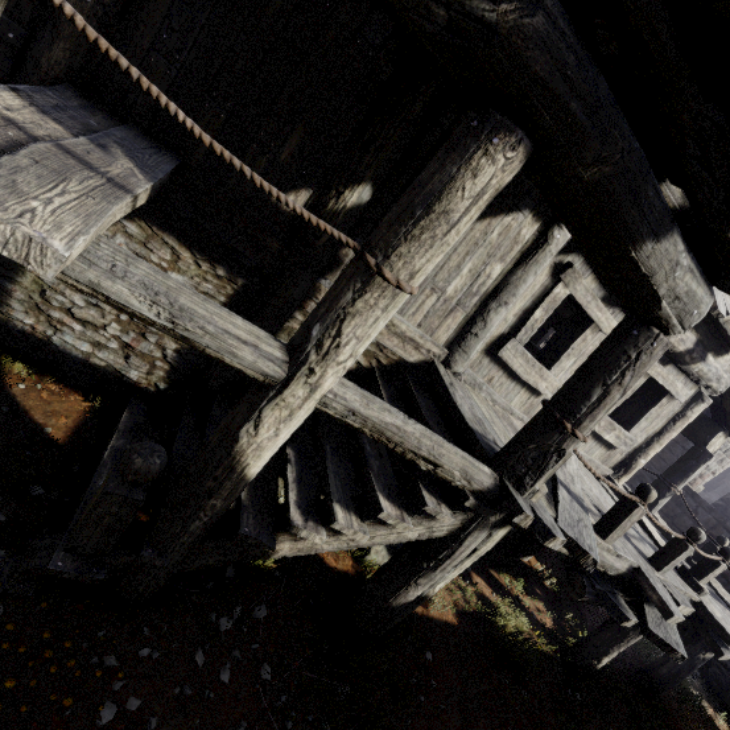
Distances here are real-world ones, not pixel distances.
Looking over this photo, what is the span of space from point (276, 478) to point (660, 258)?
3.57m

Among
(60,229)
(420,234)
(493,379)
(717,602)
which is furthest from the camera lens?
(717,602)

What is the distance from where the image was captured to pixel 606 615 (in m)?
9.27

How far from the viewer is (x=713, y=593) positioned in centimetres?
748

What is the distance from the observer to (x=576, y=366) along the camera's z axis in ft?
21.2

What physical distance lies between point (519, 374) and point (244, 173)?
4962mm

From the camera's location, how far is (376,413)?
308 cm

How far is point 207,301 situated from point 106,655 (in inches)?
108

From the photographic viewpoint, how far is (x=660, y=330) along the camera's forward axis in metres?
3.48

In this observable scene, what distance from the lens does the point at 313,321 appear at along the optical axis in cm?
267

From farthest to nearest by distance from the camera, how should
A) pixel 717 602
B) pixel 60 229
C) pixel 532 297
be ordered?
pixel 717 602 > pixel 532 297 > pixel 60 229

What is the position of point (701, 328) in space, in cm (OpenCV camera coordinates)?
(520, -56, 659)

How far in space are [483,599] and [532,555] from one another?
2565 mm

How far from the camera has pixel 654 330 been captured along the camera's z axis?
3.45m

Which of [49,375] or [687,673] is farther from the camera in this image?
[687,673]

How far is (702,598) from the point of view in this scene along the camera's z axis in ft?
20.1

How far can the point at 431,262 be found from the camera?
2.57m

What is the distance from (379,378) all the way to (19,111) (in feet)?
12.8

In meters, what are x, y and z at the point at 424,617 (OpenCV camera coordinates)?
(0.79, 3.37, 5.51)

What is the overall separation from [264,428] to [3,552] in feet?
7.53

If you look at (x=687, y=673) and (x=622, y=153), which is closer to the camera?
(x=622, y=153)

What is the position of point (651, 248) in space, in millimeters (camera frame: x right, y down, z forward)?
(1931, -778, 2894)

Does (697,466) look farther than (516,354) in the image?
Yes
